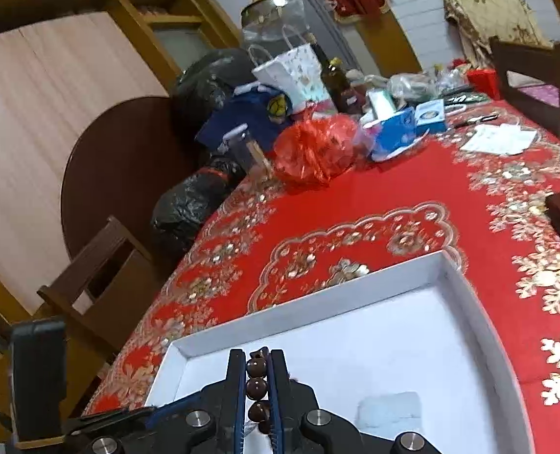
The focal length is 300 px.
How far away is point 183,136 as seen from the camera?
4.765 ft

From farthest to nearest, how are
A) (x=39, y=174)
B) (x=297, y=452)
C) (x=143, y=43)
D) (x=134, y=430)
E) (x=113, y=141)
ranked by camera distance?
(x=143, y=43)
(x=113, y=141)
(x=39, y=174)
(x=134, y=430)
(x=297, y=452)

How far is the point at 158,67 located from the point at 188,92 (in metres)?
0.57

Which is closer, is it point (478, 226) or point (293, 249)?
point (478, 226)

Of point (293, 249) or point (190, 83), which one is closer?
point (293, 249)

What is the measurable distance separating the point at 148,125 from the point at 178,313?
3.777 ft

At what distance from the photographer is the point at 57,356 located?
0.10 metres

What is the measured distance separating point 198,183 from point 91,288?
510mm

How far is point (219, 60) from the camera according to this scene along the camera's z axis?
1230 mm

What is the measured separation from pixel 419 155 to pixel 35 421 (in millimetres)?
638

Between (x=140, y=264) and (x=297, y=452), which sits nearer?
(x=297, y=452)

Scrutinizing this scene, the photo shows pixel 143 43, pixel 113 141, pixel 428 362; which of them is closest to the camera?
pixel 428 362

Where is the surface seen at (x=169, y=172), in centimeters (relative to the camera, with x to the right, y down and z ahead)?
(-50.1, -26.6, 132.2)

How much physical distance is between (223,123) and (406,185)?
561 mm

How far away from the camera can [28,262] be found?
763mm

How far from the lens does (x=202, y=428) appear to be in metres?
0.06

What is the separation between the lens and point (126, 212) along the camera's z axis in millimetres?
1096

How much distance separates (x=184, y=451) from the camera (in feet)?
0.18

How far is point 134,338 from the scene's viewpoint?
18.72 inches

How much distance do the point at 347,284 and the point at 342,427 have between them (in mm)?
227

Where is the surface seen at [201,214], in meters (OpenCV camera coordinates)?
(-0.244, -0.044, 0.931)

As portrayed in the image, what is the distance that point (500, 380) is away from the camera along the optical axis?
0.15m

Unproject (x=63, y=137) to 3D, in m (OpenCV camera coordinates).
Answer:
(-0.873, -0.426, 0.989)
